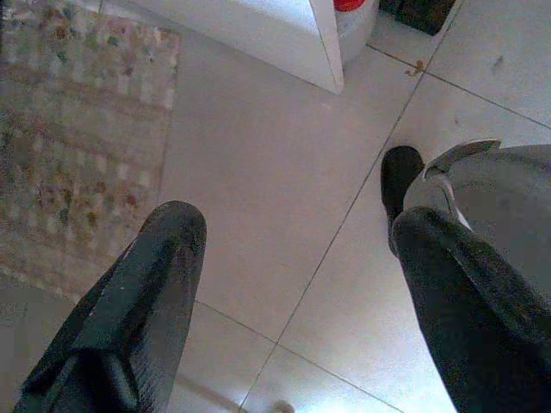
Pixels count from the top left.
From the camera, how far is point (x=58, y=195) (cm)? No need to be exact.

74cm from the camera.

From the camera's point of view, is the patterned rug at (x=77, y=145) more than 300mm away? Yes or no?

yes

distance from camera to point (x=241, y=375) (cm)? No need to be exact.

That's 73cm.

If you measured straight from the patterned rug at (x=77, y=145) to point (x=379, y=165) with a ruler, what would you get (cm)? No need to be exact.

That's roughly 59cm.

